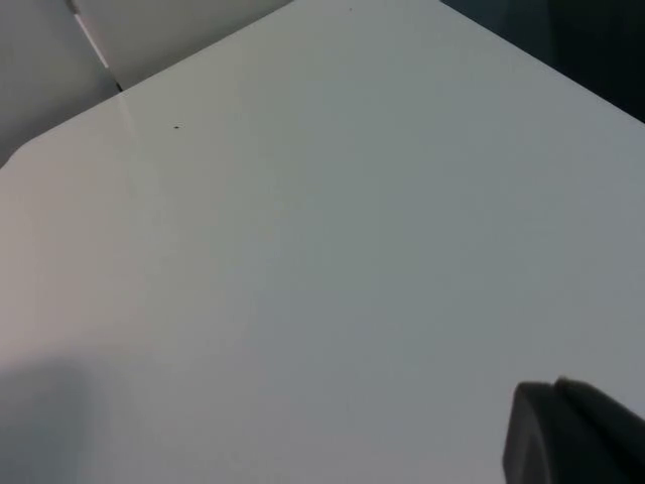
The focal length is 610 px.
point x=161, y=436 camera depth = 43.3 cm.
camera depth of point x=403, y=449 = 38.2 cm.
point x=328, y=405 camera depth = 41.3 cm.
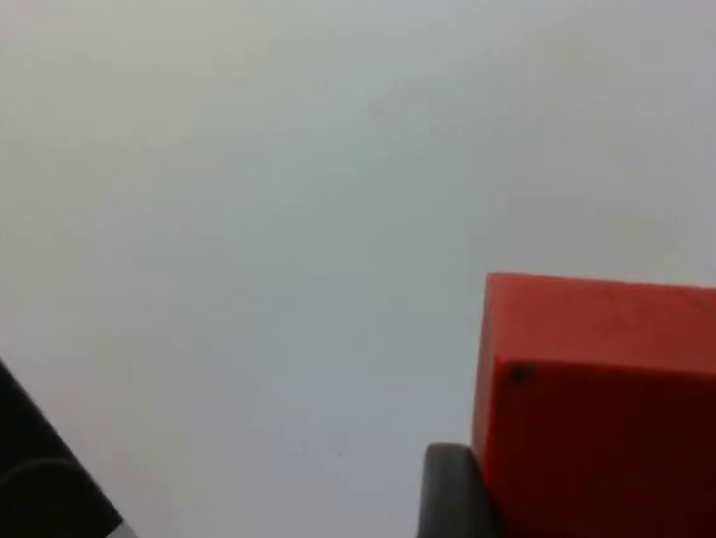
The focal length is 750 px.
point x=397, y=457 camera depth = 25.5 cm.
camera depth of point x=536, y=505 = 9.6 cm.
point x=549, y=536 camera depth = 9.7 cm.
